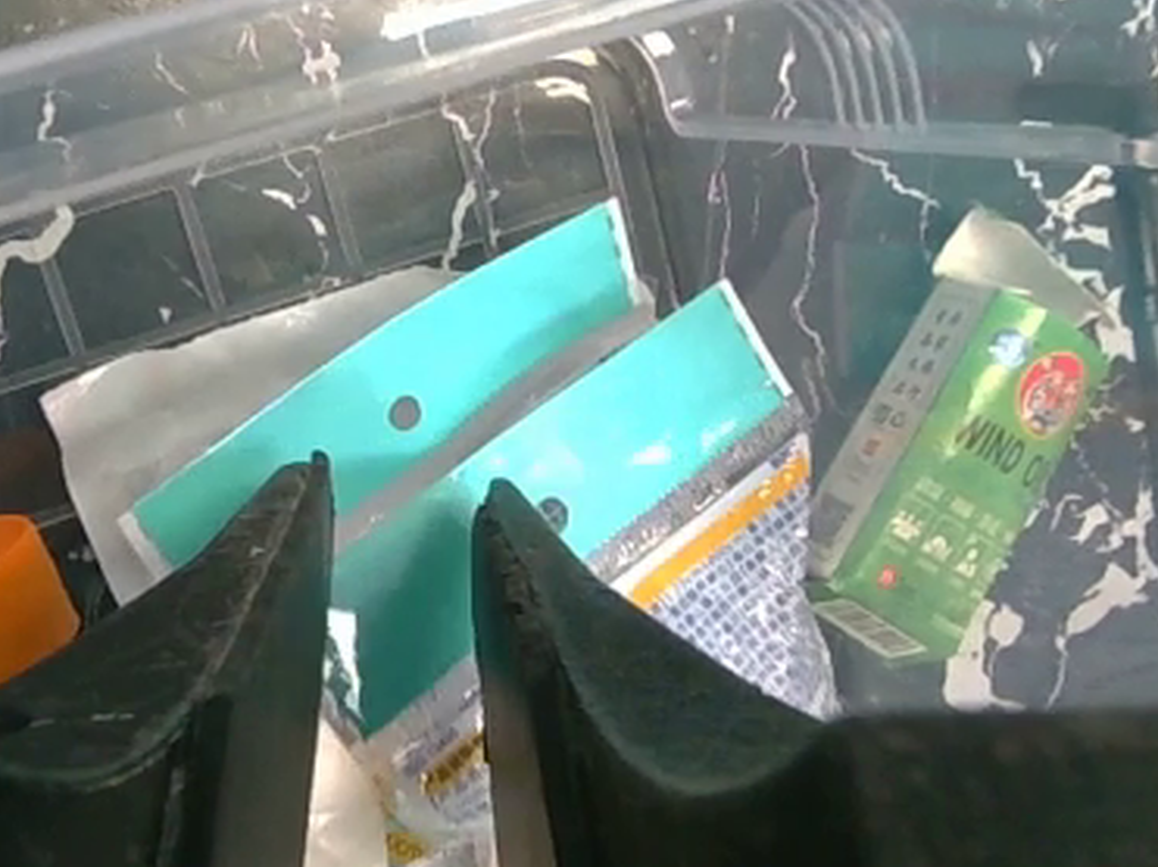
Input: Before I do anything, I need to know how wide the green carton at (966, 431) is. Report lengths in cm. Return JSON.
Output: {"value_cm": 3.2}
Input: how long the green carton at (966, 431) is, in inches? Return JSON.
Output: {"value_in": 2.9}
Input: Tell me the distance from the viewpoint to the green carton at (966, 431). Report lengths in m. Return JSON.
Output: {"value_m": 0.198}
